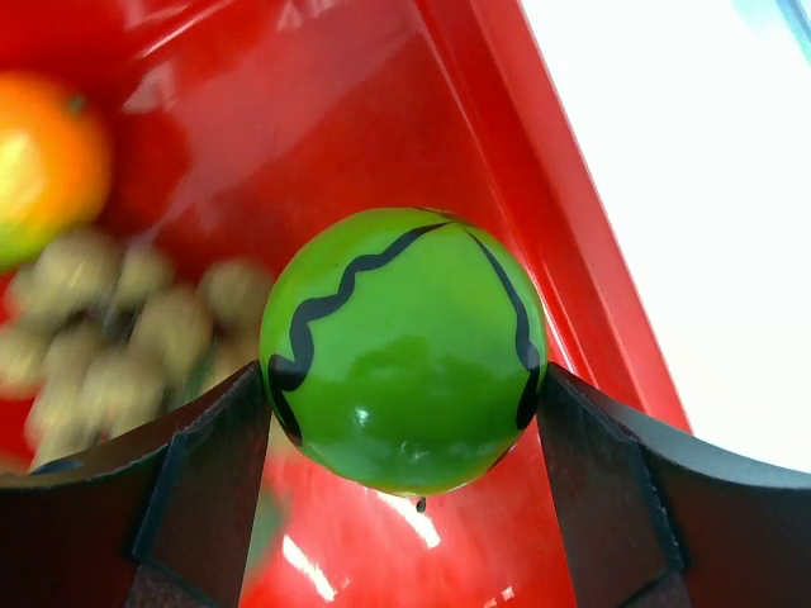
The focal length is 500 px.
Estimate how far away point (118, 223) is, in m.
0.247
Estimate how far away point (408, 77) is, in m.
0.225
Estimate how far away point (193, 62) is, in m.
0.228
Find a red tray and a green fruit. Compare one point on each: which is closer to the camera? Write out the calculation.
Red tray: at (269, 119), depth ≈ 23.3 cm
Green fruit: at (403, 342), depth ≈ 10.8 cm
Compare the depths: 10.8 < 23.3
Closer to the camera: green fruit
